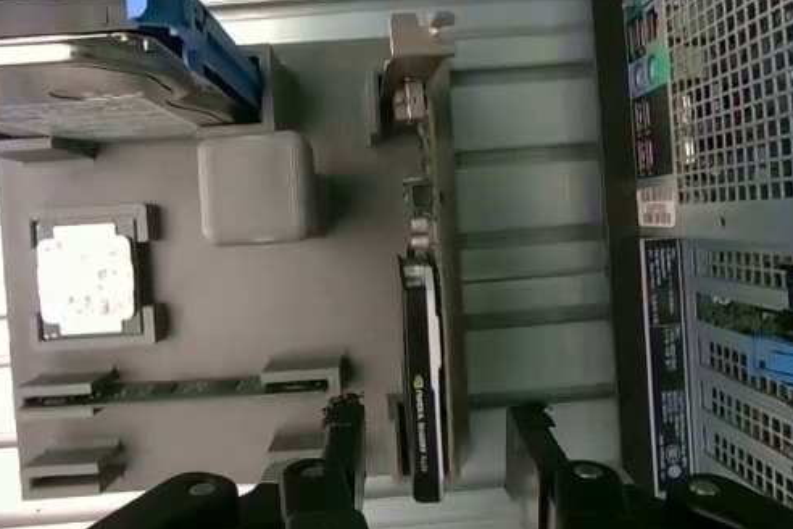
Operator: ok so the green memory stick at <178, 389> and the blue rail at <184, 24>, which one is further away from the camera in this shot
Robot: The green memory stick.
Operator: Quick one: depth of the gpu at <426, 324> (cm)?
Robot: 22.9cm.
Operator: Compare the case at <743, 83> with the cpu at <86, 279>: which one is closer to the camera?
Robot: The case.
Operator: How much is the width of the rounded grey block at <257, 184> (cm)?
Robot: 3.0cm.
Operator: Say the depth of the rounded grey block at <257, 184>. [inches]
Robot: 6.4in.
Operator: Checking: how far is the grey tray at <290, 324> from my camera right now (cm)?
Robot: 30.5cm.
